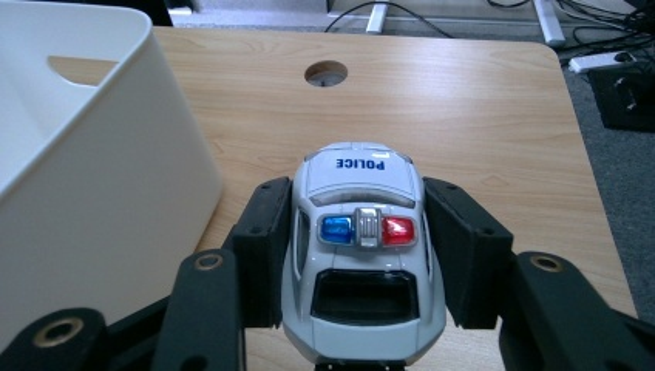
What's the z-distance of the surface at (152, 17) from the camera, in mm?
About 1351 mm
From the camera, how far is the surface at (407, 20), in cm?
About 162.3 cm
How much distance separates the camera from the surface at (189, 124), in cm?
About 22.0 cm
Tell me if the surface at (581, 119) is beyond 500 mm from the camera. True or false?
True
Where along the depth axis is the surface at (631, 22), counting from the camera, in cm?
About 143.6 cm
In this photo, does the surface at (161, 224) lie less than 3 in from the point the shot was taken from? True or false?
False
